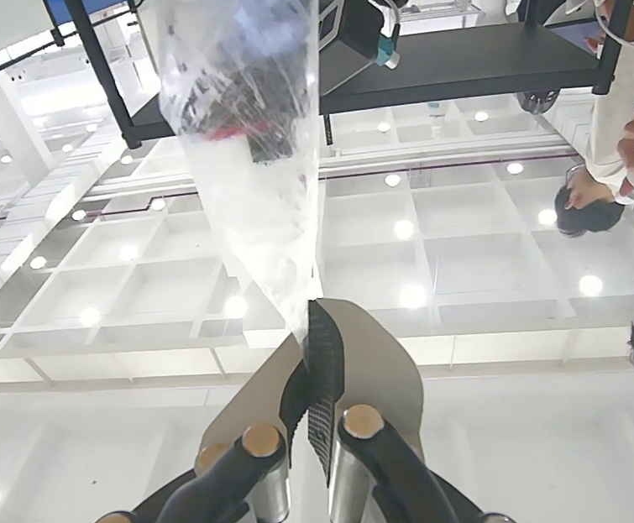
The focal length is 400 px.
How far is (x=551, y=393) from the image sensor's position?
3.551 metres

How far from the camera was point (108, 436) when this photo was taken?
4128mm

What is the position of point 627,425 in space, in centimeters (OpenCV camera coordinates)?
(268.5, 142.3, 323.6)

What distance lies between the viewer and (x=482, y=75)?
0.636 metres

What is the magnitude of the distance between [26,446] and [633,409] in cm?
596.9

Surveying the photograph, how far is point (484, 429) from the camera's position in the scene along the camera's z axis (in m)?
3.445

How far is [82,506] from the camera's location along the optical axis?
375.5 centimetres

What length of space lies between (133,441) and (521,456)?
3.769 m

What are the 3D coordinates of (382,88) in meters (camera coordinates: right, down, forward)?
(0.099, -0.260, 0.659)

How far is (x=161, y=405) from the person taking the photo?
165.29 inches

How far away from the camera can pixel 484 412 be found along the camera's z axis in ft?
11.608

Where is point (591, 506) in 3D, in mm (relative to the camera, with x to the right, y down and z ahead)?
(2174, 1948, 2893)

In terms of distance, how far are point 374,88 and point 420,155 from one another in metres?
5.349

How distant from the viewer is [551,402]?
350.2cm

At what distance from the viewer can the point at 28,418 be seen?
14.482 feet

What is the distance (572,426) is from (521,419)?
0.435m
